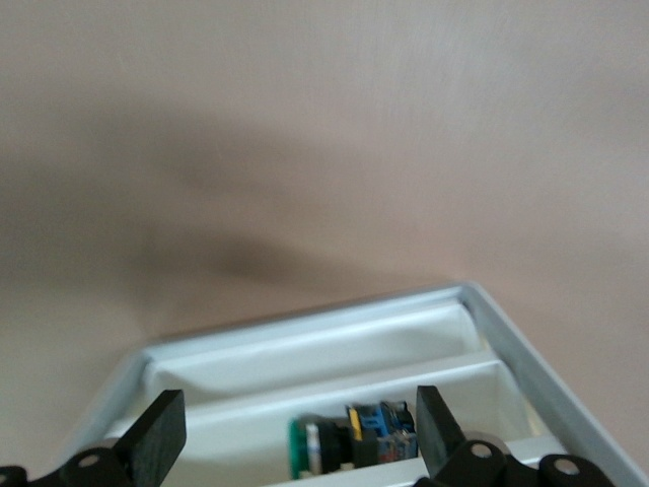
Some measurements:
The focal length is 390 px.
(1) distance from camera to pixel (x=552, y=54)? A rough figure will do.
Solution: 25 cm
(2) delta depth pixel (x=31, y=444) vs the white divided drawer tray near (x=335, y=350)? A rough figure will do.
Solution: 7 cm
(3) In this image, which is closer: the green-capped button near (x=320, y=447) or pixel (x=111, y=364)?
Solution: the green-capped button near (x=320, y=447)
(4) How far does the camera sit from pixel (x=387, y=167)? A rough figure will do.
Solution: 28 cm
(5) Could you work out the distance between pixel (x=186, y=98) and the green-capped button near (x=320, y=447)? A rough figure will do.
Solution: 23 cm
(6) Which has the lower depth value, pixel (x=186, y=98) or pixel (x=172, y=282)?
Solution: pixel (x=186, y=98)
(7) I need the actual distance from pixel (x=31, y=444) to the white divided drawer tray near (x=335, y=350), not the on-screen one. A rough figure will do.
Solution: 32 cm
